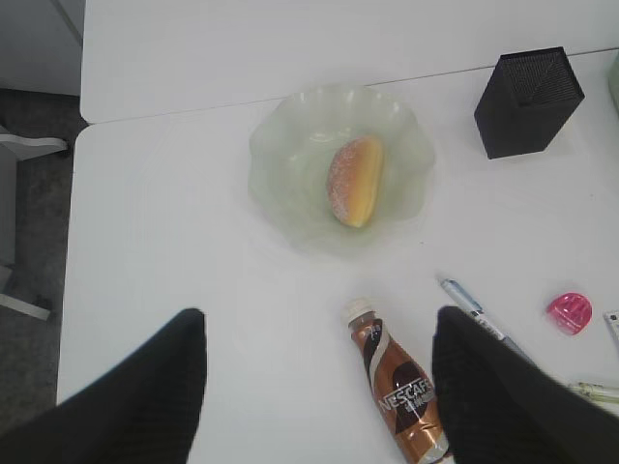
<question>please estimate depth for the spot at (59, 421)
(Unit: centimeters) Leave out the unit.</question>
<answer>7</answer>
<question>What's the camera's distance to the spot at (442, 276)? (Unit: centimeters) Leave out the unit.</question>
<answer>55</answer>
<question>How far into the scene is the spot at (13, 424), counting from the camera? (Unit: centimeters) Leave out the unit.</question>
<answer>123</answer>
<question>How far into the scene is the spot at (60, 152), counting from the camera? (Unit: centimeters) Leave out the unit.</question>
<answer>154</answer>
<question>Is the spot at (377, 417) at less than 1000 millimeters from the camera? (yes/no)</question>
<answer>Yes</answer>
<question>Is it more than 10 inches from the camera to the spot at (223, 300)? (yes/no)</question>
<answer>Yes</answer>
